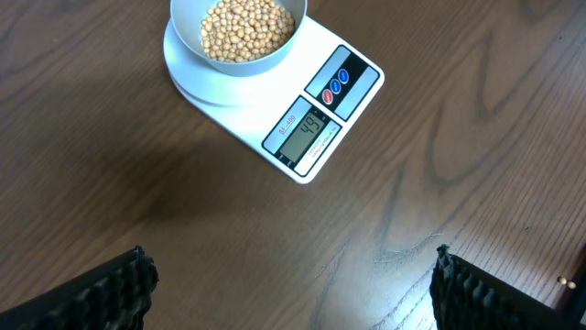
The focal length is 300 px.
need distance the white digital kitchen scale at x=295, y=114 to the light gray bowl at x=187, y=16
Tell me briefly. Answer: approx 134 mm
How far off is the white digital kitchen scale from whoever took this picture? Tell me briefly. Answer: Around 304 mm.
